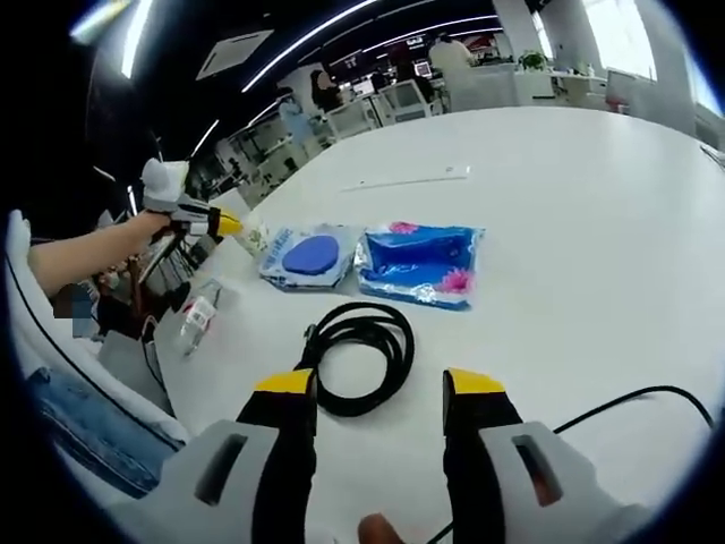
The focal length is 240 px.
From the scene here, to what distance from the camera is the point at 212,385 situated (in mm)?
247

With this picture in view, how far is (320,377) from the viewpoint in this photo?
20.8 cm

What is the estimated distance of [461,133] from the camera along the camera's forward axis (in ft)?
1.79

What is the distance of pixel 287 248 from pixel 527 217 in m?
0.37

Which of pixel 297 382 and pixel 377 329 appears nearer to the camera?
pixel 297 382

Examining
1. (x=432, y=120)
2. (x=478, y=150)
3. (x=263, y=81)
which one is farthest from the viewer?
(x=263, y=81)

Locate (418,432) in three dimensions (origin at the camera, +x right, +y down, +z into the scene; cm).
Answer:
(3.3, 12.3, 14.2)

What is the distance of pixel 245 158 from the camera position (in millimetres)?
4374

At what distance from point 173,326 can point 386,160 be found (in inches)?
27.79

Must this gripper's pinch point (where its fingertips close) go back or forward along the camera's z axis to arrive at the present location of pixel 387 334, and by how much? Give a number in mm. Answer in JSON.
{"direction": "forward", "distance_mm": 78}

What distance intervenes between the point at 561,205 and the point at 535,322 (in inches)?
7.13

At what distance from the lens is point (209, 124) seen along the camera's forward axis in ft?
11.86

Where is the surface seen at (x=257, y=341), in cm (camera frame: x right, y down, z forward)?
(-15.4, 10.1, 27.9)

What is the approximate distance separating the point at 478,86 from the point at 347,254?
5.084ft

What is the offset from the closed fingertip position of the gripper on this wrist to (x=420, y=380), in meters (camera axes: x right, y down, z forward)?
(0.026, 0.037, 0.046)

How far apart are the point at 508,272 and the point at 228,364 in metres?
0.36

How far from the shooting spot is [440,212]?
1.055 feet

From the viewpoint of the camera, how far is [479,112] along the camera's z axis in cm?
66.9

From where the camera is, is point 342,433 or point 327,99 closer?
point 342,433

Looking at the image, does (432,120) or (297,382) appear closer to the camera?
(297,382)

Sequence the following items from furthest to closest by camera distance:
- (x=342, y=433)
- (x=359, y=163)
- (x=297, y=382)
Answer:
(x=359, y=163) > (x=342, y=433) > (x=297, y=382)

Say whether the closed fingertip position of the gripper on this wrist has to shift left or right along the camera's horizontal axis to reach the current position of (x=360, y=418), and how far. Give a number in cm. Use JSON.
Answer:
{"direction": "left", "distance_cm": 2.2}

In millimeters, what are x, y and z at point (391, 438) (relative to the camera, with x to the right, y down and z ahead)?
(13, 130, 145)

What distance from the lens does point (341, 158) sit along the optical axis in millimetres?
782

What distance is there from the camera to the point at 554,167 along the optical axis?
0.29 metres

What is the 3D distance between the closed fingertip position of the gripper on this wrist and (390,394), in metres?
0.05

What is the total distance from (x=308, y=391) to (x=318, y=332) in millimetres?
152
